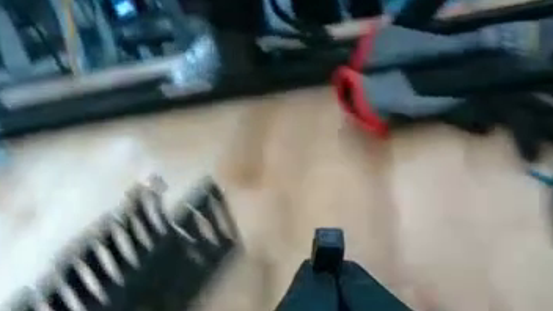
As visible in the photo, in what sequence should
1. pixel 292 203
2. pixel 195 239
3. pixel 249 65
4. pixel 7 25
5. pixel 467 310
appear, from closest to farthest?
pixel 467 310 < pixel 195 239 < pixel 292 203 < pixel 249 65 < pixel 7 25

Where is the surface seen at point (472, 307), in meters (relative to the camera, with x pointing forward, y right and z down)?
(0.219, 0.087, 0.068)

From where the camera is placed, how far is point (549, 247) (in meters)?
0.238

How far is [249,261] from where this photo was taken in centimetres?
28.7

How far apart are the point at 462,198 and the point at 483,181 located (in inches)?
0.81

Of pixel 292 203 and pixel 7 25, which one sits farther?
pixel 7 25

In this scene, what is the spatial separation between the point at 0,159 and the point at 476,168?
448 millimetres

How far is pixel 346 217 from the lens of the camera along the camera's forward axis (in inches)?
11.78

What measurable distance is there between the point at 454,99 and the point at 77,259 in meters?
0.267

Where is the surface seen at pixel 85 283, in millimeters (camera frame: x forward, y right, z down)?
(258, -98, 66)

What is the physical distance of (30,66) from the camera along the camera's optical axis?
2278 millimetres

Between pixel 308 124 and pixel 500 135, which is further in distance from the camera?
pixel 308 124

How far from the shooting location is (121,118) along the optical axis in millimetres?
534

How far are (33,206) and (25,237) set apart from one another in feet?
0.153

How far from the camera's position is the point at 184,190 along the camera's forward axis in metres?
0.377

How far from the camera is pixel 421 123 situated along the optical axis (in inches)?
14.76

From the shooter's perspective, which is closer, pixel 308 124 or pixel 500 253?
pixel 500 253

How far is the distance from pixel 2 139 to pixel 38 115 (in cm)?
4.6

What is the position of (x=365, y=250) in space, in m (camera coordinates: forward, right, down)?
(0.270, 0.048, 0.051)

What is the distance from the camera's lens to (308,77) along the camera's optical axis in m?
0.477

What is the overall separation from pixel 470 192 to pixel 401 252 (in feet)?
0.206

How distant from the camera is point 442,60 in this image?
1.310 ft

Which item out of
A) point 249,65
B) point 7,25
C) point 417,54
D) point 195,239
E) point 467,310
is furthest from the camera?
point 7,25
